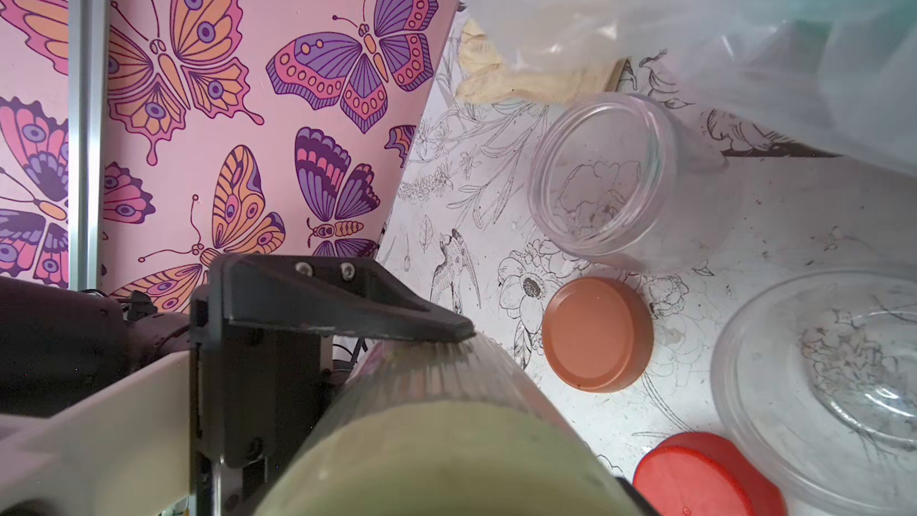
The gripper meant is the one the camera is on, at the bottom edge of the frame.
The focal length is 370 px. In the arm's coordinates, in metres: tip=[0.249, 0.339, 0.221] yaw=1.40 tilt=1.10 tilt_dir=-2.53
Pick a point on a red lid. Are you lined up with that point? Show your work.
Red lid: at (697, 480)
Where the gripper would land if lowered vertically: (745, 438)
Offset right in the image ~ -0.016 m
Offset up in the image ~ -0.021 m
Image right, in the arm's axes = (cos(yaw), sin(yaw)) = (cos(1.40), sin(1.40)) = (0.170, 0.985)
Image up, in the arm's axes = (-sin(yaw), cos(yaw)) = (-0.985, 0.170)
Move = offset right * image right + offset up * image up = -0.016 * (0.170, 0.985) + (-0.021) * (-0.985, 0.170) = (0.018, -0.019) m
Target = tip + move = (0.249, 0.339) + (0.018, -0.019) = (0.267, 0.320) m
Distance to move = sqrt(0.018**2 + (-0.019)**2) = 0.026 m
Lined up (within 0.02 m)? 0.026 >= 0.02, so no
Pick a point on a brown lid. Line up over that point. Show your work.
Brown lid: at (597, 332)
Where the gripper would land if lowered vertically: (745, 438)
Offset right in the image ~ -0.075 m
Offset up in the image ~ 0.062 m
Image right, in the arm's axes = (cos(yaw), sin(yaw)) = (cos(1.40), sin(1.40)) = (0.170, 0.985)
Image up, in the arm's axes = (-sin(yaw), cos(yaw)) = (-0.985, 0.170)
Move = offset right * image right + offset up * image up = -0.075 * (0.170, 0.985) + 0.062 * (-0.985, 0.170) = (-0.074, -0.063) m
Target = tip + move = (0.249, 0.339) + (-0.074, -0.063) = (0.175, 0.276) m
Distance to move = sqrt((-0.074)**2 + (-0.063)**2) = 0.097 m
Lined up to begin with (within 0.02 m)? 0.097 >= 0.02, so no
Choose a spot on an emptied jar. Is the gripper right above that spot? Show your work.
Emptied jar: at (634, 198)
Where the gripper would land if lowered vertically: (745, 438)
Offset right in the image ~ 0.005 m (as if seen from straight overhead; perspective puts the point's pixel left of the landing spot)
Offset up in the image ~ 0.106 m
Image right, in the arm's axes = (cos(yaw), sin(yaw)) = (cos(1.40), sin(1.40)) = (0.170, 0.985)
Image up, in the arm's axes = (-sin(yaw), cos(yaw)) = (-0.985, 0.170)
Move = offset right * image right + offset up * image up = 0.005 * (0.170, 0.985) + 0.106 * (-0.985, 0.170) = (-0.104, 0.023) m
Target = tip + move = (0.249, 0.339) + (-0.104, 0.023) = (0.145, 0.362) m
Distance to move = sqrt((-0.104)**2 + 0.023**2) = 0.107 m
Lined up (within 0.02 m)? 0.107 >= 0.02, so no
